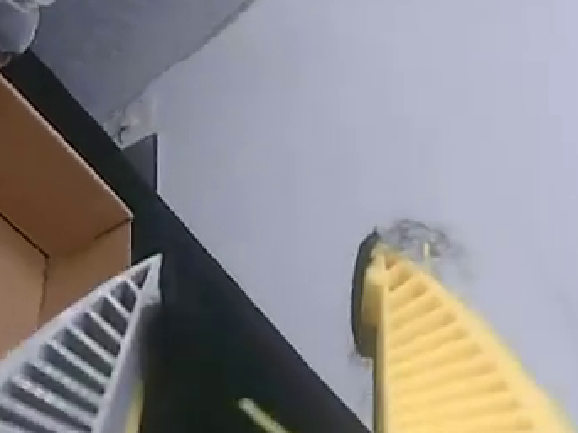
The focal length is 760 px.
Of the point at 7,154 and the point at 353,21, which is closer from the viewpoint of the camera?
the point at 7,154

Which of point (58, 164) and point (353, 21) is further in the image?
point (353, 21)

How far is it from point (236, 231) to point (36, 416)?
112.1 cm

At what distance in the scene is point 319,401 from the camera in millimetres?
671

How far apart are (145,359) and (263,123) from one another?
47.27 inches

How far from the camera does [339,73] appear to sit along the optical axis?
126.7cm

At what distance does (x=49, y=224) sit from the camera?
369mm

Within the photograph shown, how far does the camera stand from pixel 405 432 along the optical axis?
0.091 meters

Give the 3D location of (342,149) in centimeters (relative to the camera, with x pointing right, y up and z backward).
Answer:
(8.2, 10.2, -115.5)

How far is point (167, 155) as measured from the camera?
1.448 metres

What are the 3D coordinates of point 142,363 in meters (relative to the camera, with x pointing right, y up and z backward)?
(-0.021, -0.021, -0.113)

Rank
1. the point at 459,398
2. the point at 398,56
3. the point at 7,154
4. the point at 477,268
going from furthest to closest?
the point at 398,56 → the point at 477,268 → the point at 7,154 → the point at 459,398

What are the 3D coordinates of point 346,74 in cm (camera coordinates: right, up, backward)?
(9.5, 23.4, -125.3)

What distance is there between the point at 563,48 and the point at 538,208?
26.6cm

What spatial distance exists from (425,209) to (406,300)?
0.902 m

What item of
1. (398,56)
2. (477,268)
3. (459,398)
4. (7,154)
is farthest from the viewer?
(398,56)

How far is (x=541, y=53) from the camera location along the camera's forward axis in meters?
1.058

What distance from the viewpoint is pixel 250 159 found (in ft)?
4.189

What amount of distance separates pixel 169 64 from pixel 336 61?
0.618 m

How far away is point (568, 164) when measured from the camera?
92.8 centimetres

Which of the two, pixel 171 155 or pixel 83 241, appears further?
pixel 171 155

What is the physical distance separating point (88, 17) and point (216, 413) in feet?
1.169

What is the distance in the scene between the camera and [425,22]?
1228mm
